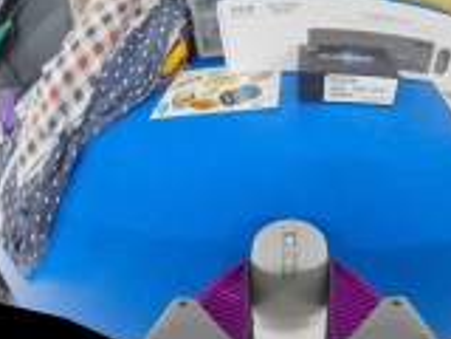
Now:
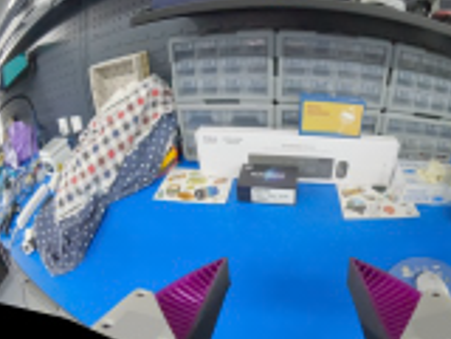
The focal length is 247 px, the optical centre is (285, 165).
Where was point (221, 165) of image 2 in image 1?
[262, 51]
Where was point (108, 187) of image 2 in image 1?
[81, 116]
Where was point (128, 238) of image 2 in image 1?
[109, 192]
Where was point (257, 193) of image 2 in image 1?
[335, 84]
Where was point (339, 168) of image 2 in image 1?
[440, 58]
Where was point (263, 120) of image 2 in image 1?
out of view
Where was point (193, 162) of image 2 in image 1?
[213, 59]
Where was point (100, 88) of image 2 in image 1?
[81, 6]
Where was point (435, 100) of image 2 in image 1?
out of view
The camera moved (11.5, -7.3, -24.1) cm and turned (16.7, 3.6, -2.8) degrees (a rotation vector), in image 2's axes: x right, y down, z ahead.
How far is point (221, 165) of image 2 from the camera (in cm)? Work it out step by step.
In image 1: (262, 51)
Lens distortion: too large to triangulate
Depth ≈ 65.2 cm
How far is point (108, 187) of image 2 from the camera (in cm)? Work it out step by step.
In image 1: (81, 116)
Lens distortion: too large to triangulate
Depth ≈ 53.4 cm
